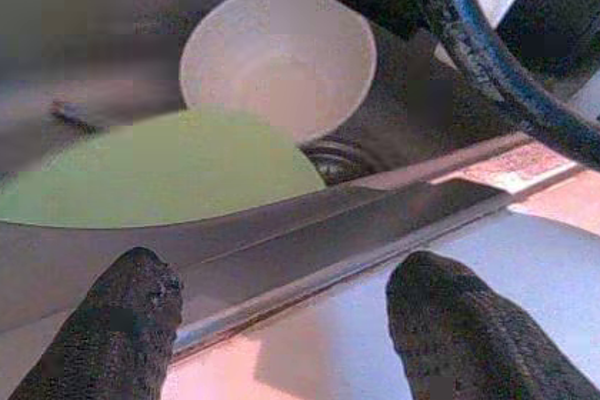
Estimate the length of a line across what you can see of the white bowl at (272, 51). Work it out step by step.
Real span ≈ 15.2 cm
Edges: (197, 26), (370, 84)
Span in pixels = √((370 − 197)² + (84 − 26)²) = 182 px
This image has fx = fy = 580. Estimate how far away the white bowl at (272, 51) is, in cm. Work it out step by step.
Depth = focal length × real span / span in pixels = 580 × 15.2 / 182 = 48.4 cm
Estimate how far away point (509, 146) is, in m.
0.200
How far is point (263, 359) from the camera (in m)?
0.139
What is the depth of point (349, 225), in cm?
16.9
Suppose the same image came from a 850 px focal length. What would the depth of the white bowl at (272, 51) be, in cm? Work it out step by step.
Depth = focal length × real span / span in pixels = 850 × 15.2 / 182 = 71.0 cm
